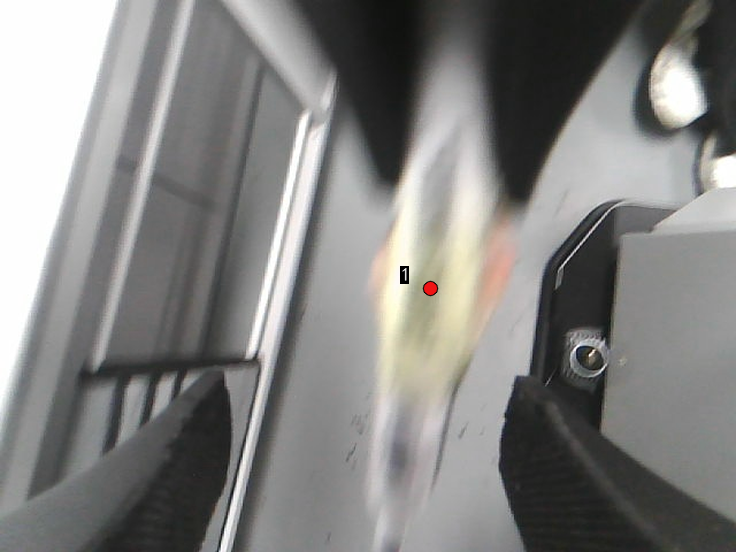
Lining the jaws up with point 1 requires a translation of 1.0 cm right and 3.4 cm up.
